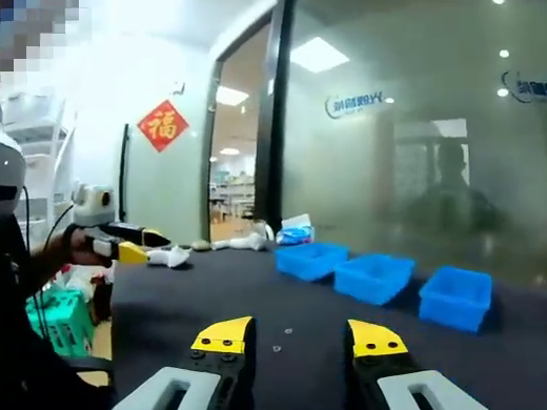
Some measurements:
If you measured straight from pixel (340, 77) to pixel (461, 286) with a ruler, what would you get?
A. 1.570 m B. 0.571 m C. 0.800 m D. 1.121 m
-> C
If you measured straight from pixel (165, 123) to pixel (433, 237) with a ruler, what would you get?
A. 1.892 m B. 3.378 m C. 6.029 m D. 1.060 m
-> A
If you measured straight from pixel (251, 69) to pixel (365, 296) with a ruler, what would you get?
A. 0.530 m B. 1.585 m C. 1.100 m D. 0.763 m
-> B
Please report the distance between the lens and pixel (365, 296).
A. 0.351 m B. 0.699 m
-> A
farther from camera: pixel (433, 237) or pixel (251, 69)?
A. pixel (251, 69) B. pixel (433, 237)
-> A
What is the distance between the camera and pixel (340, 77)?
A. 0.734 m B. 1.137 m
-> A
depth of pixel (345, 257)
A. 0.545 m B. 1.027 m
-> A
